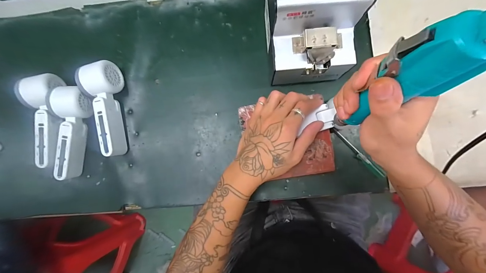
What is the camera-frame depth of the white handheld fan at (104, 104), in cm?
38.6
